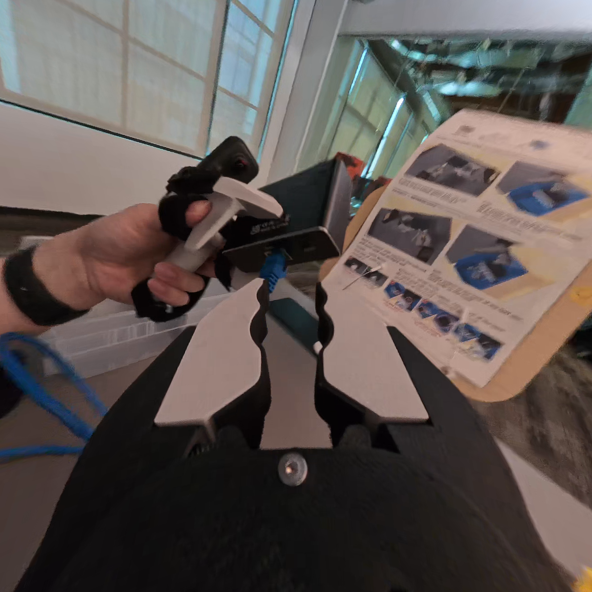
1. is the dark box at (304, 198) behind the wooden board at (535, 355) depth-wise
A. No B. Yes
A
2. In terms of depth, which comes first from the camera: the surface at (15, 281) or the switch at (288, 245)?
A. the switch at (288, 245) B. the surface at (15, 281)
A
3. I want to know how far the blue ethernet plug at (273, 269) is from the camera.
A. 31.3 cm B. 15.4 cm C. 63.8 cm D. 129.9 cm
B
